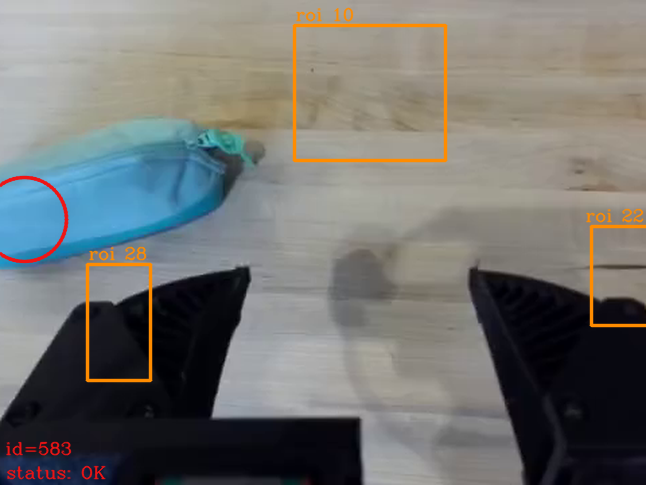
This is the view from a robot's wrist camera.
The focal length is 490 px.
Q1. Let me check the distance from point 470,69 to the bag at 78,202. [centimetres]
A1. 31.3 centimeters.

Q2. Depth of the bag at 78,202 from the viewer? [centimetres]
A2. 35.9 centimeters.

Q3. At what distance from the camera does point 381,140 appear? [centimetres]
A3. 40.1 centimeters.

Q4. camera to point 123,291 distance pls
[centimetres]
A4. 43.6 centimeters.

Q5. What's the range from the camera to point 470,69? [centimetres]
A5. 39.0 centimeters.

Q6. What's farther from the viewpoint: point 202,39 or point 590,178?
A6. Point 202,39.

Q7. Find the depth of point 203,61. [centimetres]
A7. 42.9 centimeters.

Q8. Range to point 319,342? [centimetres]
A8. 40.4 centimeters.

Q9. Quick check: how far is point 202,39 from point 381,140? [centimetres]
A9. 18.0 centimeters.

